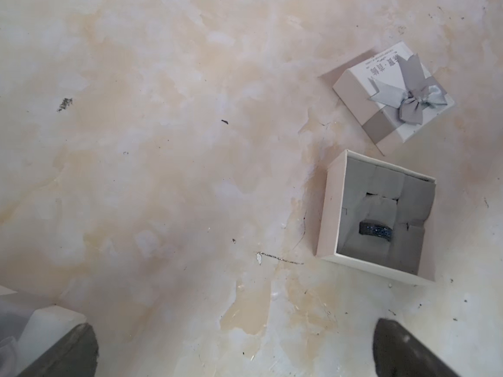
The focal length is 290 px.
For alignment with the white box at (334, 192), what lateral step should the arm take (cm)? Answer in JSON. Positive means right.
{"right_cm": 7.6}
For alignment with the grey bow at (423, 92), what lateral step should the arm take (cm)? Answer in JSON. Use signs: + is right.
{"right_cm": 16.4}
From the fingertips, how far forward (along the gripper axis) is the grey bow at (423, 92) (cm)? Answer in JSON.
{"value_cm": 19.0}
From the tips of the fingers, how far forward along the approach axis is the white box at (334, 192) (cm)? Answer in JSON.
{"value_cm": 12.7}
